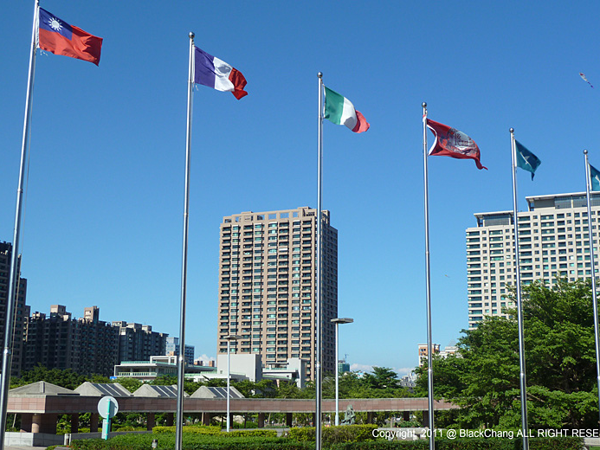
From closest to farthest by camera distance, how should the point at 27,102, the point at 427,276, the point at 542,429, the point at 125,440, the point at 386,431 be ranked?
the point at 27,102
the point at 427,276
the point at 125,440
the point at 542,429
the point at 386,431

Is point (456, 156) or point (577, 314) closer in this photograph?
point (456, 156)

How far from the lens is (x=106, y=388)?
50.9 m

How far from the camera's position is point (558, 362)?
42490mm

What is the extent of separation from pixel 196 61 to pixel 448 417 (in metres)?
44.4

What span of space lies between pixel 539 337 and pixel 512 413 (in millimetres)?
5439

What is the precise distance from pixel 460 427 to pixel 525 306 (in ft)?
31.9

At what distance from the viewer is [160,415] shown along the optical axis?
73.3m

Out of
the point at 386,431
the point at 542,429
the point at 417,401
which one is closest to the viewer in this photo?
the point at 542,429

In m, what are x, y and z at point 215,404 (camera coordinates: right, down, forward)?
(-6.87, 14.55, 54.97)

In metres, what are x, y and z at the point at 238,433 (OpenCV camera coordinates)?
(-3.84, 13.06, 42.41)

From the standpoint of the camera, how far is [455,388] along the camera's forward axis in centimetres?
4984

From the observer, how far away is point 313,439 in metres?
41.0

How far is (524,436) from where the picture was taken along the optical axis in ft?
86.0

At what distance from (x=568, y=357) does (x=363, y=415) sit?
30.1 meters

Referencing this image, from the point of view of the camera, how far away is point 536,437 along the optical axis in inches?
1332

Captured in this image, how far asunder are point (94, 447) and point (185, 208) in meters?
15.1

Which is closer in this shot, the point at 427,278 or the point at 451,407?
the point at 427,278

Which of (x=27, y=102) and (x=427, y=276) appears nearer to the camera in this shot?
(x=27, y=102)

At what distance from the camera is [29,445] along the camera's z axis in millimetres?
42417

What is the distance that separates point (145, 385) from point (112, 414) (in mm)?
38388

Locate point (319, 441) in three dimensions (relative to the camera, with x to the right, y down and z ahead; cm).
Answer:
(66, 722, 2261)

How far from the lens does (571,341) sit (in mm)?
39709
